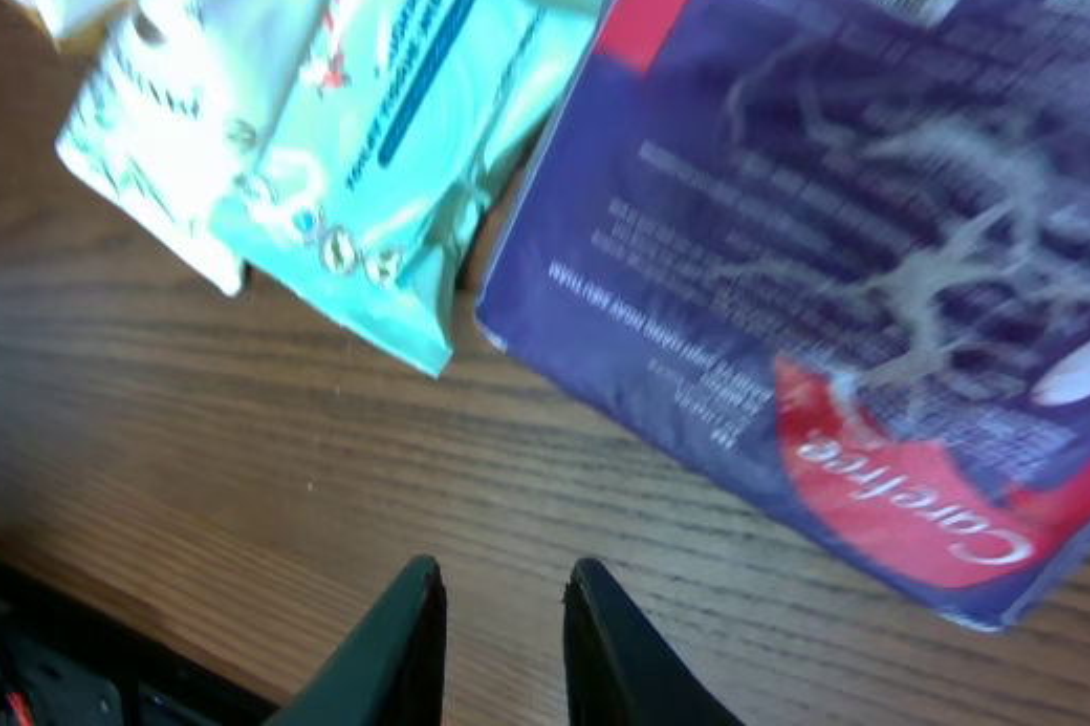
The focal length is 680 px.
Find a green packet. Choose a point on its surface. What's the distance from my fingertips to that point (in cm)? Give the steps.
Where the fingertips would meet: pixel (499, 595), depth ≈ 9.5 cm
Green packet: pixel (445, 53), depth ≈ 16.0 cm
Ahead = object depth - fingertip depth = 16.0 - 9.5 = 6.5 cm
Right of the fingertips ≈ -1.3 cm
Down from the fingertips ≈ -10.4 cm
Total distance = sqrt(ahead^2 + right^2 + down^2) = sqrt(6.5^2 + (-1.3)^2 + (-10.4)^2) = 12.3 cm
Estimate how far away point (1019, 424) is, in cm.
10.8
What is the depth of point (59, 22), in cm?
18.8
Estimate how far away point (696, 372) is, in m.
0.128
